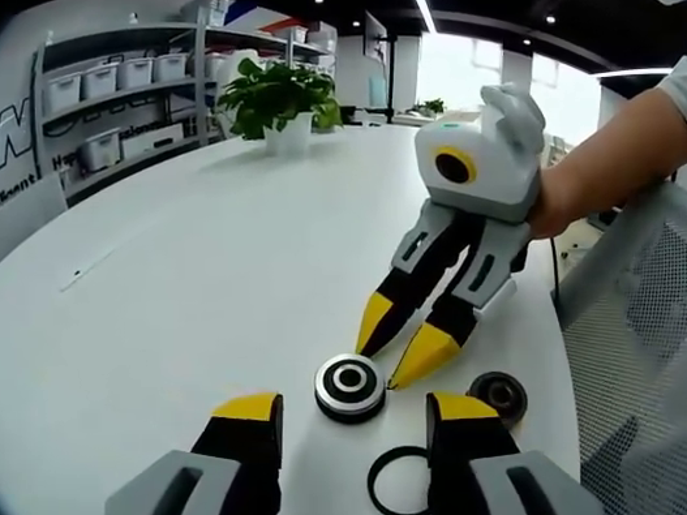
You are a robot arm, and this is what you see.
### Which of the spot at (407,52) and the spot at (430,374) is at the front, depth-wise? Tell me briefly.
The spot at (430,374) is closer to the camera.

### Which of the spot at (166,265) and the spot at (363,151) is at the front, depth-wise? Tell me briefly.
The spot at (166,265) is closer to the camera.

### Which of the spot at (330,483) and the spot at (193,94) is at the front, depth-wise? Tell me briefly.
The spot at (330,483) is closer to the camera.

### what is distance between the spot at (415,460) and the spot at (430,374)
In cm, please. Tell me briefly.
I'd say 6 cm.

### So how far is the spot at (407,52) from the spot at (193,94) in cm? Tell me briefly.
Approximately 425 cm.

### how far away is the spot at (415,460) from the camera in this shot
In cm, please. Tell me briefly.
12 cm.

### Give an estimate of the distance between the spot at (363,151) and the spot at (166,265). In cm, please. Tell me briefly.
About 67 cm, straight-line.

